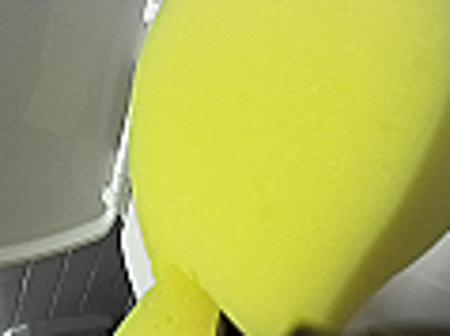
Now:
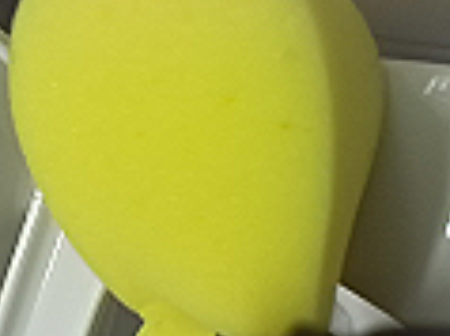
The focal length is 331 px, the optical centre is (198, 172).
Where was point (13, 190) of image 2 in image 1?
[128, 44]
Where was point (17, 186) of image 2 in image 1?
[131, 41]
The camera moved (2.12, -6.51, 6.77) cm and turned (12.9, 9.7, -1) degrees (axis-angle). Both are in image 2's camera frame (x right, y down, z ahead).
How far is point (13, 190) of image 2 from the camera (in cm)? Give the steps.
Match in image 1: (128, 44)
Lens distortion: small
Without the rotation = (128, 44) rotated by (-12.9, -9.7, 1) degrees = (74, 118)
Parallax in y = 118 - 190 = -72 px
Pixels from centre = 118 - 172 = -54 px
Depth = (focal length * move down - pixels from centre * move ahead) / parallax = (331 * (-6.51) - (-54) * 6.77) / (-72) = (-2154.81 - (-365.58)) / (-72) = -1789.23 / (-72) = 24.9 cm
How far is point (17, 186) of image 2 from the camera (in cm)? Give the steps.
Match in image 1: (131, 41)
Lens distortion: small
Without the rotation = (131, 41) rotated by (-12.9, -9.7, 1) degrees = (78, 116)
Parallax in y = 116 - 186 = -70 px
Pixels from centre = 116 - 172 = -56 px
Depth = (focal length * move down - pixels from centre * move ahead) / parallax = (331 * (-6.51) - (-56) * 6.77) / (-70) = (-2154.81 - (-379.12)) / (-70) = -1775.69 / (-70) = 25.4 cm
